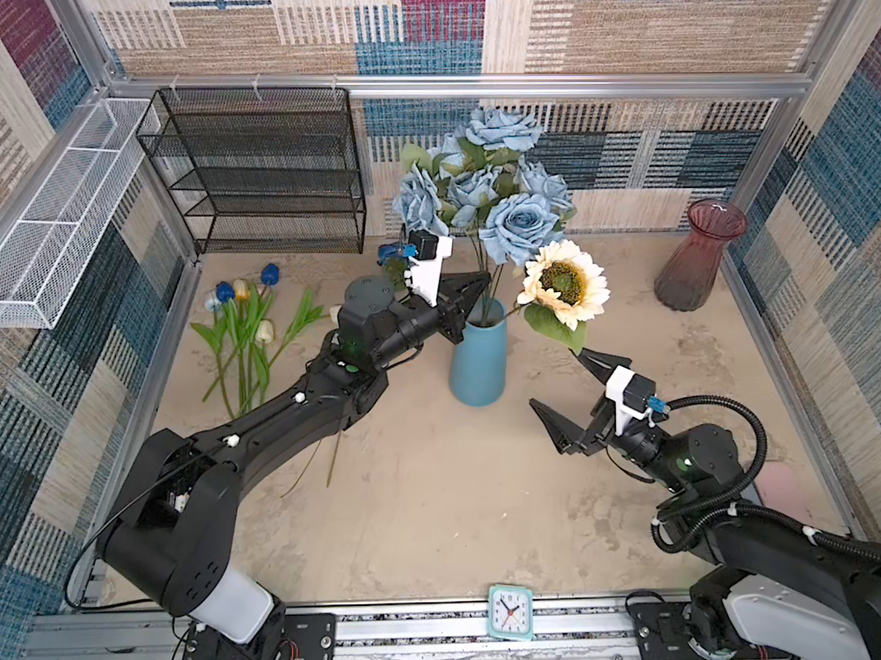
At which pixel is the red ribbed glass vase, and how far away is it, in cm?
(686, 283), 106.9 cm
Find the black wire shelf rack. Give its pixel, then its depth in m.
(247, 170), 1.121 m
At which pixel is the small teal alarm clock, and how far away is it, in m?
(509, 608), 0.757 m
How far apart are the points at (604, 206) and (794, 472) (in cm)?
62.3
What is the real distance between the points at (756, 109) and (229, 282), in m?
1.076
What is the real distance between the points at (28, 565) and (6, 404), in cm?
23.0
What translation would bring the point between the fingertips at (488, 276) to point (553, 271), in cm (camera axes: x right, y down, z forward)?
5.8, -0.2, -15.6
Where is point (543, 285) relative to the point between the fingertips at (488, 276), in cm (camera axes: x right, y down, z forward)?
4.6, 1.4, -16.2
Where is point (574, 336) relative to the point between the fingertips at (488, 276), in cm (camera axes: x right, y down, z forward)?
8.5, 7.2, -14.2
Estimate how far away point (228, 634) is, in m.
0.600
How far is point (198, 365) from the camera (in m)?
1.037
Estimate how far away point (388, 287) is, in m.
0.640
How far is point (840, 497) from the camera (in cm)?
92.7
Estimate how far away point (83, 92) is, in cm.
91.9
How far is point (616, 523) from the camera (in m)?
0.851
